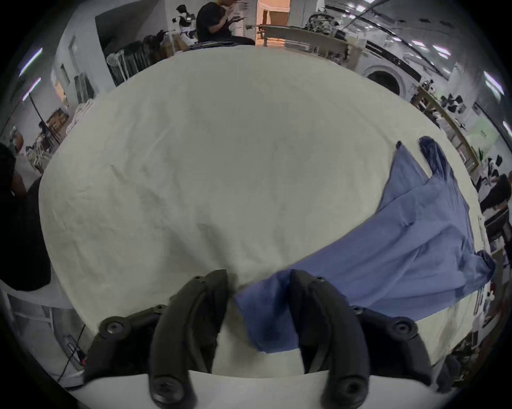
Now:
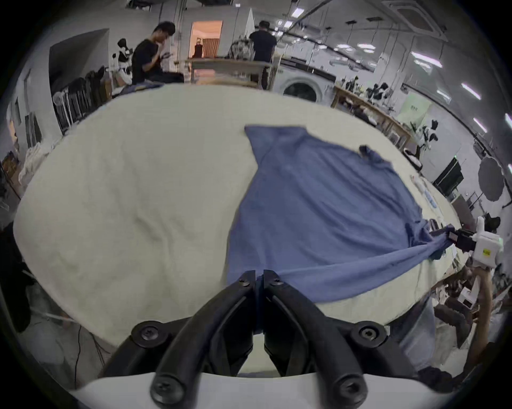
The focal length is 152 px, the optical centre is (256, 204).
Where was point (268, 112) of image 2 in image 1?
[372, 97]
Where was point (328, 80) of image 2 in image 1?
[413, 78]
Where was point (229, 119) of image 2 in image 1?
[336, 93]
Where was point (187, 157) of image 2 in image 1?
[297, 130]
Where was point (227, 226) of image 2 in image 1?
moved
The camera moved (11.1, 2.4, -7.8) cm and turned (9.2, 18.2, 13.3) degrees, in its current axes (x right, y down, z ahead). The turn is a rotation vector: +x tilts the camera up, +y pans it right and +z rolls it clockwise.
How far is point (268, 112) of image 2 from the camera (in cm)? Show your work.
Match in image 1: (372, 97)
Lens distortion: too large to triangulate
Depth by eye ≈ 49.5 cm
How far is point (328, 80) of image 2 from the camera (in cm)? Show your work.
Match in image 1: (413, 78)
Lens distortion: too large to triangulate
Depth by eye ≈ 104.0 cm
